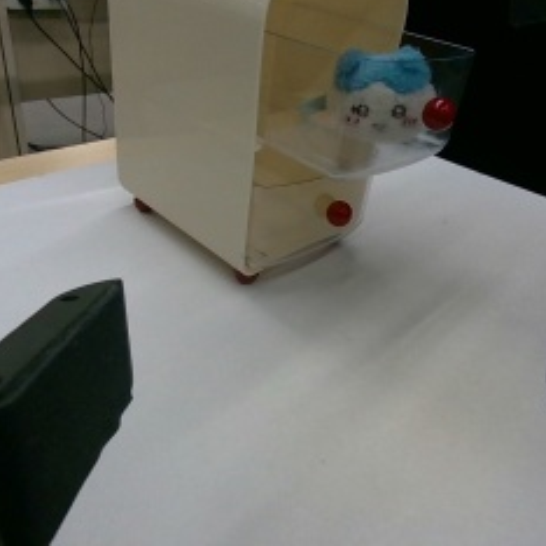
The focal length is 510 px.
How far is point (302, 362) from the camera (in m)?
0.299
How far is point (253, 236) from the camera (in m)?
0.324
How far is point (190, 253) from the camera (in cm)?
38.1
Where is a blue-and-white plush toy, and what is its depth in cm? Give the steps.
Location: (381, 94)
Edge pixels: (382, 54), (382, 141)
Size in the image = 141 - 54 = 87 px
Physical size ≈ 4.1 cm
Depth = focal length × physical size / size in the image = 510 × 4.1 / 87 = 24.0 cm
